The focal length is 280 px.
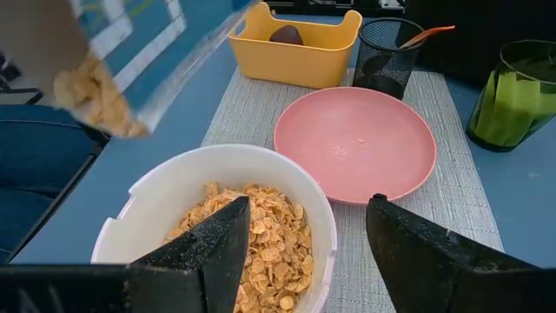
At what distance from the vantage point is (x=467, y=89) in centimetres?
45.3

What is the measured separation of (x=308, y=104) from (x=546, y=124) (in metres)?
0.33

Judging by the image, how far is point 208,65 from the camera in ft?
1.77

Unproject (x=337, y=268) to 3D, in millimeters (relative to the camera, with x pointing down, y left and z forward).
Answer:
(110, -59, 276)

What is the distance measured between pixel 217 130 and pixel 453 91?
0.38m

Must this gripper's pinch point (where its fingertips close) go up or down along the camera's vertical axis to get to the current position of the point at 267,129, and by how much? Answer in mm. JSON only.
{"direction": "up", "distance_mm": 59}

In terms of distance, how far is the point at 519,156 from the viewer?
0.35 m

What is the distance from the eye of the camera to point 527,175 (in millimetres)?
335

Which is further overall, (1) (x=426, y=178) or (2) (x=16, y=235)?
(2) (x=16, y=235)

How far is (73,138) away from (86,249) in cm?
30.1

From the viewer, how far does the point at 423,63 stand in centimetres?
49.5

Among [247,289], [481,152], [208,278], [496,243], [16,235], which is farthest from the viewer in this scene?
[16,235]

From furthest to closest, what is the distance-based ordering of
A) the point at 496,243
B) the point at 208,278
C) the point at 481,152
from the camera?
the point at 481,152 → the point at 496,243 → the point at 208,278

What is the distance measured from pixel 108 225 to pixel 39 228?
186mm

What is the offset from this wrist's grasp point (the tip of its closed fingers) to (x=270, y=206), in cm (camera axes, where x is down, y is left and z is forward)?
(2.6, 1.8, 14.5)

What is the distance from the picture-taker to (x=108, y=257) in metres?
0.20

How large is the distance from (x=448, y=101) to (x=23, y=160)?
0.74 m

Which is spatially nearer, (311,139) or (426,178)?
(426,178)

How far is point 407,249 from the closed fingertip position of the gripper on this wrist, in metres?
0.04

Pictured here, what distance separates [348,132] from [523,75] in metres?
0.20

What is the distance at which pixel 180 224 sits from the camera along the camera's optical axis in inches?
10.55

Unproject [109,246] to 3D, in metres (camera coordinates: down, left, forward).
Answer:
(0.067, 0.126, 0.207)

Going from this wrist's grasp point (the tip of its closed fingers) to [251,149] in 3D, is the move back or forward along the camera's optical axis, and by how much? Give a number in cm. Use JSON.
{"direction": "forward", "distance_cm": 16.3}

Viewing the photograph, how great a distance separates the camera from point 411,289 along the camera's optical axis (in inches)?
2.91

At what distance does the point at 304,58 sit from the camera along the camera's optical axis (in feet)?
1.42

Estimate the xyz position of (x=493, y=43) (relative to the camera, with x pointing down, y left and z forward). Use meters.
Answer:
(-0.164, -0.314, 0.403)

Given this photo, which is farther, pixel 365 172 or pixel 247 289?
pixel 365 172
